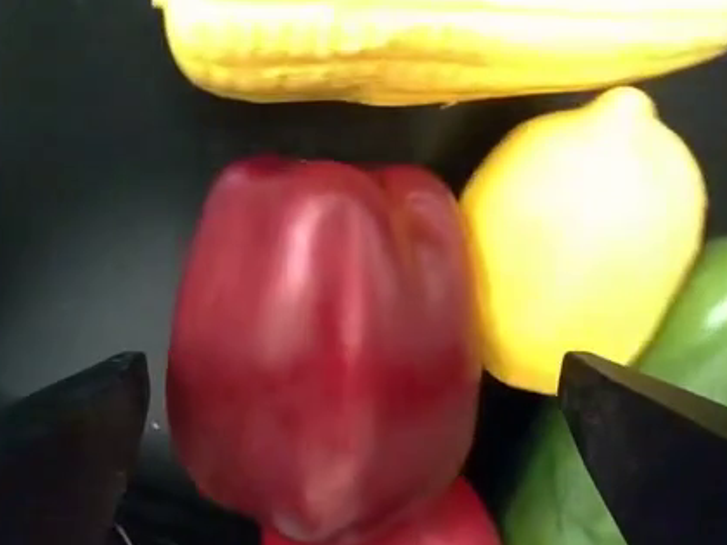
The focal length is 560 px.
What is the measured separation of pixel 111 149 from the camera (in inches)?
5.33

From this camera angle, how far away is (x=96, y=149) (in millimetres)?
135

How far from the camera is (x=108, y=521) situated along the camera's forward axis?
86mm

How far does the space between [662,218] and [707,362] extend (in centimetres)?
3.5

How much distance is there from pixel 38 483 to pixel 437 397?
0.070 m

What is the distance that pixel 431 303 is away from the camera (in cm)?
10.7

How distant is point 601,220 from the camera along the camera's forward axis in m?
0.116

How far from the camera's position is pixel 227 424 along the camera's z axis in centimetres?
10.0

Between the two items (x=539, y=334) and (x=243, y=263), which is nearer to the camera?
(x=243, y=263)

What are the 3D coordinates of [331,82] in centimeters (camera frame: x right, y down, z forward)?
(-0.6, -3.5, 10.3)

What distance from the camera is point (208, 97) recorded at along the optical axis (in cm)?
13.4

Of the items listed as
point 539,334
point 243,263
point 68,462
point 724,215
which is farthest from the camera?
point 724,215

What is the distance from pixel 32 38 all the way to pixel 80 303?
6.9 centimetres

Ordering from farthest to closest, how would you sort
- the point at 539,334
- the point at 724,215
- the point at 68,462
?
the point at 724,215 → the point at 539,334 → the point at 68,462

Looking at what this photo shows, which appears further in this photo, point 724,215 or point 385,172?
point 724,215

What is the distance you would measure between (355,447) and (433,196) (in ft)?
0.162

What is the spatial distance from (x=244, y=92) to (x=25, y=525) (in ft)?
0.252

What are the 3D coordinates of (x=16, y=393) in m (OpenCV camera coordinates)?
(-0.106, 0.037, 0.160)

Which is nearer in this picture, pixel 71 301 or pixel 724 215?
pixel 71 301

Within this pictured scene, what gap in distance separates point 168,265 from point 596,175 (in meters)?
0.107

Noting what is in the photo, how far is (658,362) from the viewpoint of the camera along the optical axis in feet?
0.433

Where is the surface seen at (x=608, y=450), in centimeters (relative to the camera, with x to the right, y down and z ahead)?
(4.0, 3.0, 9.6)

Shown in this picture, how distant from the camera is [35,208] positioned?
13.8 cm
